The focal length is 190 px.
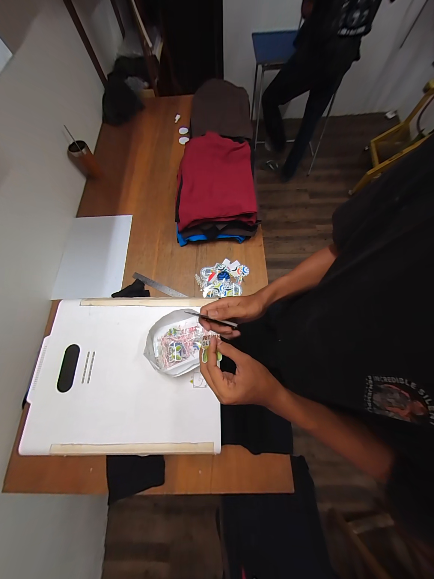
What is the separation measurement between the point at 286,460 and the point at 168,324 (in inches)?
21.51

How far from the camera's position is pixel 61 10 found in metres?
0.831

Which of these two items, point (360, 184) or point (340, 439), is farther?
point (360, 184)

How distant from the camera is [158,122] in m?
1.124

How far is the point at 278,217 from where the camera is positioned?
6.087ft

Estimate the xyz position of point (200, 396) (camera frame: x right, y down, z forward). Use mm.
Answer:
(-43, 283, 493)

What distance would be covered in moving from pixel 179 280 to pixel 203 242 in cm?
19.8

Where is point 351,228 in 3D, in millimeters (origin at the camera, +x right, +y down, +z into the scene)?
(243, -110, 337)

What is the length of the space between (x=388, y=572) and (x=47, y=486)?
1.541 metres

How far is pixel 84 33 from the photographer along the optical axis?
0.970m

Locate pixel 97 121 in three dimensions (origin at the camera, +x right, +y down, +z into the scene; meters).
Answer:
(-0.777, -1.094, 1.212)

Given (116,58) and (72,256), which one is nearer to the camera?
(72,256)

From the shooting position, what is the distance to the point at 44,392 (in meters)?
0.500

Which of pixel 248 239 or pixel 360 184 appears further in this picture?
pixel 360 184

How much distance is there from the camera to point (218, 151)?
89.7cm

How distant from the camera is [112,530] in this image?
114.7cm

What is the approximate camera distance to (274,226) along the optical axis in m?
1.816

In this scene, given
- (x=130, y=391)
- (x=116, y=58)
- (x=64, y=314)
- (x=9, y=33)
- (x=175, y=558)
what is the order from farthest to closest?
(x=116, y=58) → (x=175, y=558) → (x=9, y=33) → (x=64, y=314) → (x=130, y=391)

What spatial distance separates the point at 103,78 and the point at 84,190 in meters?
0.755

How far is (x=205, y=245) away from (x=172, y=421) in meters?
0.643

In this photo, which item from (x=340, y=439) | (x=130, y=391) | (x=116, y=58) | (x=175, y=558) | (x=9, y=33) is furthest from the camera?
(x=116, y=58)

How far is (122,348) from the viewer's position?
0.536 m

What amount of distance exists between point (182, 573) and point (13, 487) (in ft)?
3.847
